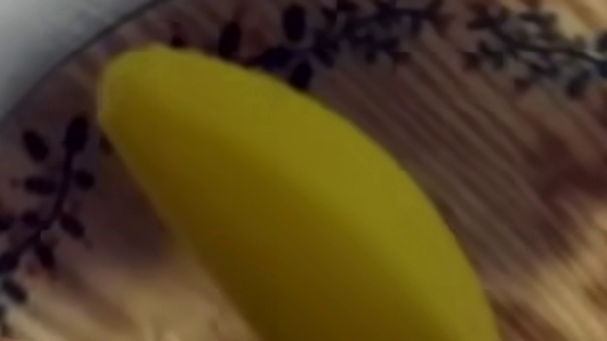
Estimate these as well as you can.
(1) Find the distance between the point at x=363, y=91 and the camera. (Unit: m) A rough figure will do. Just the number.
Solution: 0.15
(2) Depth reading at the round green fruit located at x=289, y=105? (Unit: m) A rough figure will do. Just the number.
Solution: no round green fruit in view
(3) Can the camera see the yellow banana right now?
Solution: yes
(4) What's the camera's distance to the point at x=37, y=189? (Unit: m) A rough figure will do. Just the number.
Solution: 0.15
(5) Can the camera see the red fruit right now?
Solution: no
